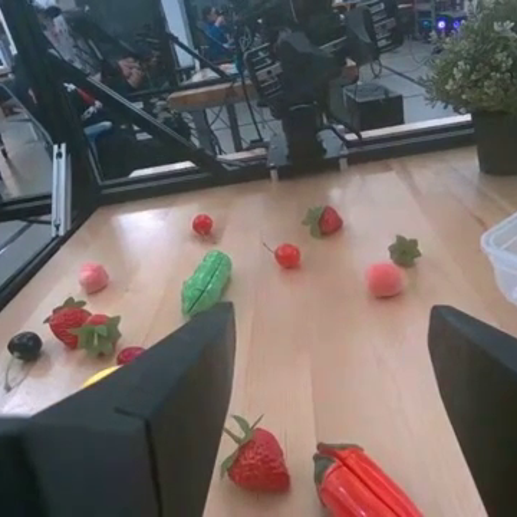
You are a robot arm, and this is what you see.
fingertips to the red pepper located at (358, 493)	142 mm
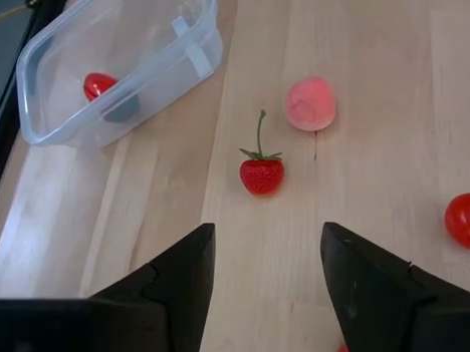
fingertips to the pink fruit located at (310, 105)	109 mm
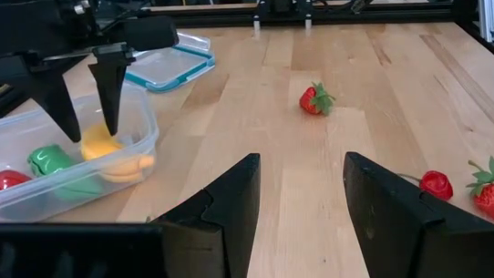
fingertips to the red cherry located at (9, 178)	290 mm
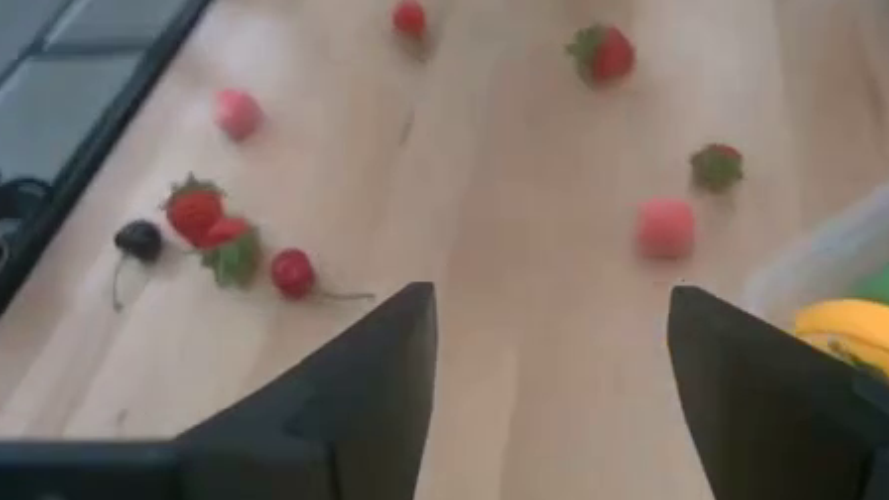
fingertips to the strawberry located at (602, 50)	340 mm
